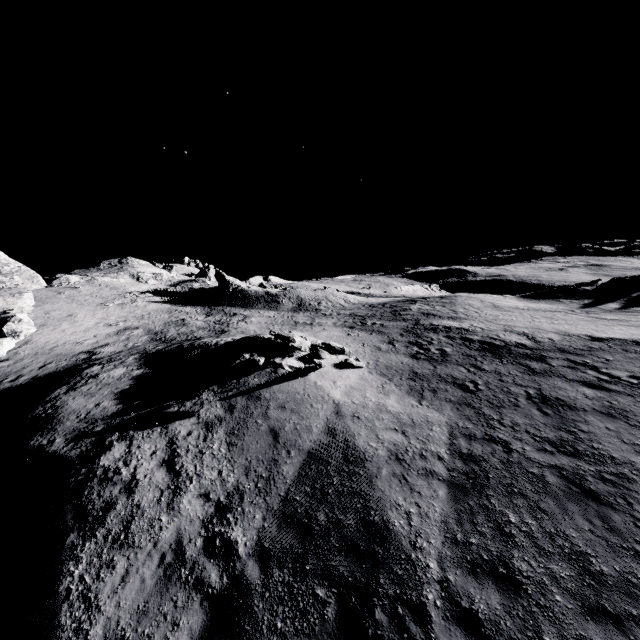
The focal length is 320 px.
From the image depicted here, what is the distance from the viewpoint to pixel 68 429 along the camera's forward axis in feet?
36.6

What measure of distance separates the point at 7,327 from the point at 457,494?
37.0 m

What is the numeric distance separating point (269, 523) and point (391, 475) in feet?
10.9

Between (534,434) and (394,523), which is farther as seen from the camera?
(534,434)

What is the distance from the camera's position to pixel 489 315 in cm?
2514

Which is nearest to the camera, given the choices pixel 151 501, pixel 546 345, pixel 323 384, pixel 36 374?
pixel 151 501

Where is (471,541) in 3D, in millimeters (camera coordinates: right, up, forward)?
(3135, -4583, 6621)

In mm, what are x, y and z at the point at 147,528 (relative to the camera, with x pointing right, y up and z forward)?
(-4060, -4907, 7531)

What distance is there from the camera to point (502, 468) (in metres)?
8.32

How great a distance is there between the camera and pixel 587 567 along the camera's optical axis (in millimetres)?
5742

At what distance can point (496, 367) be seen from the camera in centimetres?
1434

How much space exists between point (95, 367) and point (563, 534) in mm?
21125

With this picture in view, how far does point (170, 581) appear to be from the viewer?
6551 mm

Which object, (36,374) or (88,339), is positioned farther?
(88,339)

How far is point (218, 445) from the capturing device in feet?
33.9

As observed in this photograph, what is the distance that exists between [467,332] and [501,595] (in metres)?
16.5

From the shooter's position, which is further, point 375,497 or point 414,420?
point 414,420

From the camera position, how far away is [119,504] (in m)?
8.05

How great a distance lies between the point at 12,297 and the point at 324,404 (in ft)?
143

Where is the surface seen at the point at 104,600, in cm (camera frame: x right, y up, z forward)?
(-416, -542, 618)

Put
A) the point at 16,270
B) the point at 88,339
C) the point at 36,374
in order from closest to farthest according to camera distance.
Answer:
the point at 36,374 < the point at 88,339 < the point at 16,270

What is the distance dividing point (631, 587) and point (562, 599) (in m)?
1.15

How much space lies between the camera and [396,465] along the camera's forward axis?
8.88 metres
